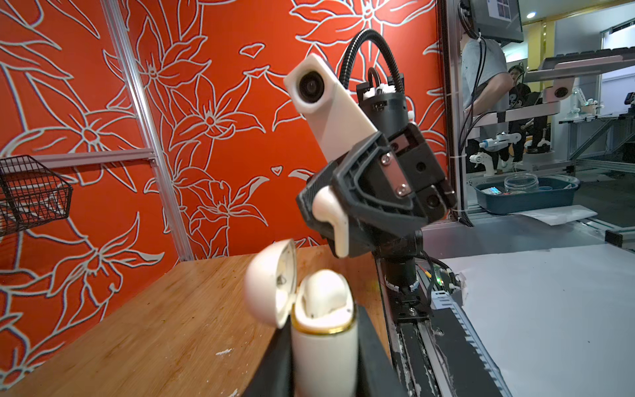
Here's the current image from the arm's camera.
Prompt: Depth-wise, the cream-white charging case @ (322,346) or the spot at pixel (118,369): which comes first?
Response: The cream-white charging case @ (322,346)

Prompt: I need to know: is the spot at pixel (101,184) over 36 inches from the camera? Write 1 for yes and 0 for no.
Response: 0

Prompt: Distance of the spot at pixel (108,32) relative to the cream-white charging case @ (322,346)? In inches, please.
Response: 42.6 inches

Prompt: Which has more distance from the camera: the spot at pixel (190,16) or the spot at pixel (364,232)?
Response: The spot at pixel (190,16)

